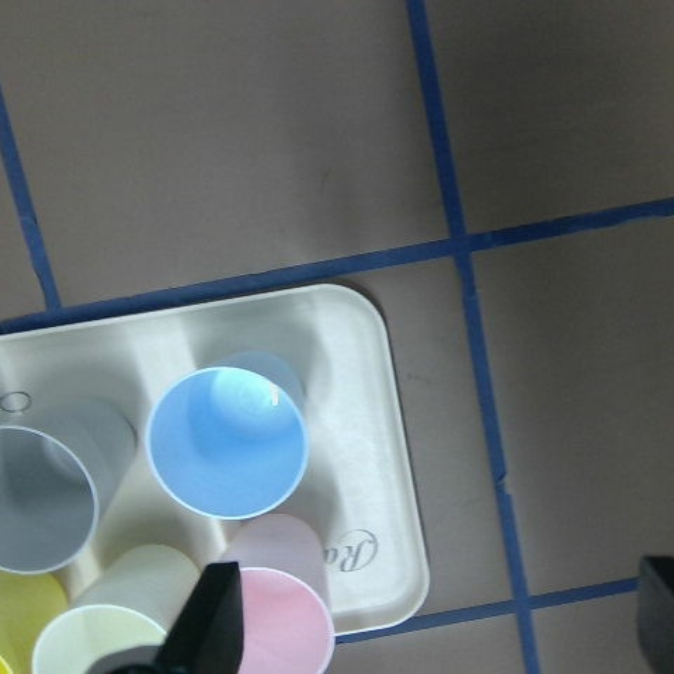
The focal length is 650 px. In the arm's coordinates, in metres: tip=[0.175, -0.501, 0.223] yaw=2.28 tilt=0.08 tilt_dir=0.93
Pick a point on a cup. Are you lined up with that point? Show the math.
Cup: at (24, 490)
Going straight down, the gripper lands at: (399, 365)
Offset right in the picture ≈ -0.216 m
Offset up in the picture ≈ -0.065 m
Picture right, in the arm's axes = (cos(yaw), sin(yaw)) = (cos(2.28), sin(2.28)) = (-0.651, 0.759)
Picture up, in the arm's axes = (-sin(yaw), cos(yaw)) = (-0.759, -0.651)
Move = offset right * picture right + offset up * picture up = -0.216 * (-0.651, 0.759) + (-0.065) * (-0.759, -0.651) = (0.190, -0.122) m
Goal = tip + move = (0.175, -0.501) + (0.190, -0.122) = (0.365, -0.623) m
Distance to move = sqrt(0.190^2 + (-0.122)^2) = 0.226 m
Lined up (within 0.02 m)? 0.226 >= 0.02, so no
